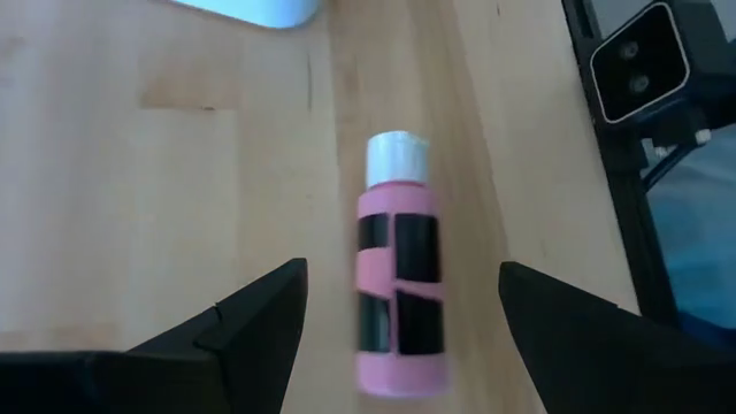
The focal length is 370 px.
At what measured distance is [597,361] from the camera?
0.068m

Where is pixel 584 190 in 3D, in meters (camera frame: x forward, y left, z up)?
(0.192, -0.111, 0.011)

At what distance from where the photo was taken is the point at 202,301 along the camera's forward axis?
0.152m

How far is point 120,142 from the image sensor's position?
0.533 feet

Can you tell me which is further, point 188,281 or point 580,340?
point 188,281

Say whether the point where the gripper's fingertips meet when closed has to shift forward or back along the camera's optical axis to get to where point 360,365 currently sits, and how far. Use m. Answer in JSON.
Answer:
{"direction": "forward", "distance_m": 0.028}

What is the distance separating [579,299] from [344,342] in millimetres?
103

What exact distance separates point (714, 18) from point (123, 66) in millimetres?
264

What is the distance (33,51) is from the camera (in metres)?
0.167

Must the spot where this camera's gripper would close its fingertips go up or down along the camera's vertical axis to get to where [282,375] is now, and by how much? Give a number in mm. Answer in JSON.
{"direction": "down", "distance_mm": 20}

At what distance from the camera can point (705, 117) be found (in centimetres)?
16.0

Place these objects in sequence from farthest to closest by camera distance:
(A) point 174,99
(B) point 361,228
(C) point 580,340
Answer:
1. (A) point 174,99
2. (B) point 361,228
3. (C) point 580,340

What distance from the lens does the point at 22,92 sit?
0.529ft

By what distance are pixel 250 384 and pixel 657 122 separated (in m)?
0.199

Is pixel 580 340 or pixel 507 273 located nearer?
pixel 580 340

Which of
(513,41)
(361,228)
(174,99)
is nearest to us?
(361,228)

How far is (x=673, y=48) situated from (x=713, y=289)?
123 millimetres

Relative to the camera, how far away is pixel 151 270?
0.152 m

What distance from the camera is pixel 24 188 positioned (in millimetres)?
152

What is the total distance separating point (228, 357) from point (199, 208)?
115 mm

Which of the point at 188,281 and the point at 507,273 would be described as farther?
the point at 188,281

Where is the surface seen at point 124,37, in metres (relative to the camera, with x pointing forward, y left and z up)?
(0.175, 0.117, 0.082)

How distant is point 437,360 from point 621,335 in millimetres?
76

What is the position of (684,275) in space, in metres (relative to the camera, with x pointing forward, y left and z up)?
(0.188, -0.160, -0.033)

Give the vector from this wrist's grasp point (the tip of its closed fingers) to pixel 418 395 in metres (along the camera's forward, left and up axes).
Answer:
(0.017, -0.006, -0.044)

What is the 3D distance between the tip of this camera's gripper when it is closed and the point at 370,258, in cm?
3.3

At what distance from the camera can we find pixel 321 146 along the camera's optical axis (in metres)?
0.176
